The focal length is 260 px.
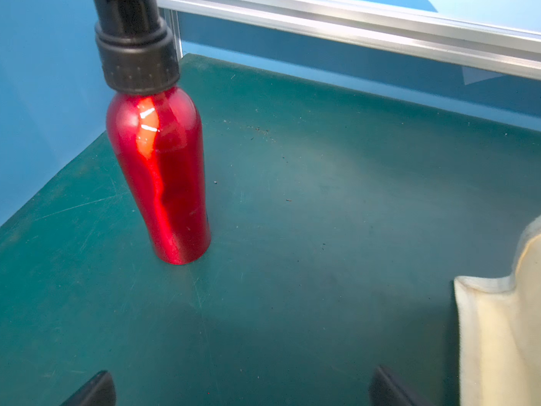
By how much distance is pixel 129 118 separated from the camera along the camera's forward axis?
0.345ft

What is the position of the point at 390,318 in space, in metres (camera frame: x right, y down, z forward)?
(0.079, 0.073, 0.176)

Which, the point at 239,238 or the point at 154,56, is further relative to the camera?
the point at 239,238

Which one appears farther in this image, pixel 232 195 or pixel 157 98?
pixel 232 195

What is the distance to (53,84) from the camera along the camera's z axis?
0.783 feet

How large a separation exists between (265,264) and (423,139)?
23.0 cm

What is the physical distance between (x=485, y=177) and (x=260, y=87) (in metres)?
0.260

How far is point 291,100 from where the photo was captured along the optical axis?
12.89 inches

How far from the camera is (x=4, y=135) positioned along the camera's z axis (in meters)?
0.204

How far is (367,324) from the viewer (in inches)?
6.72

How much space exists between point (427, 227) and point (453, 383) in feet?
0.365

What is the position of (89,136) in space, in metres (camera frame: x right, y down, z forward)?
(-0.213, -0.073, 0.284)

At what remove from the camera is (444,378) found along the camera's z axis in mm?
158

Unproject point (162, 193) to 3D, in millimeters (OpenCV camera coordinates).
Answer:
(-58, -4, 131)

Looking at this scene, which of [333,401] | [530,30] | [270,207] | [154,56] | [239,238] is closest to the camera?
[154,56]

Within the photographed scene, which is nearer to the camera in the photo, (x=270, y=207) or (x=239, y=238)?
(x=239, y=238)

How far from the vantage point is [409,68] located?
335 mm

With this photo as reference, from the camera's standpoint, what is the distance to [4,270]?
16.0 centimetres

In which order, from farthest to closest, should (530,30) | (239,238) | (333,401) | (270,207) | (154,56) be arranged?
1. (530,30)
2. (270,207)
3. (239,238)
4. (333,401)
5. (154,56)

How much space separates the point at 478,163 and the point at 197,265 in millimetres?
300

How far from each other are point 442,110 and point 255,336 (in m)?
0.341

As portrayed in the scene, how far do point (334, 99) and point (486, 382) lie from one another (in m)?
0.286

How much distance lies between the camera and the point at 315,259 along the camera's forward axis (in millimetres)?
196
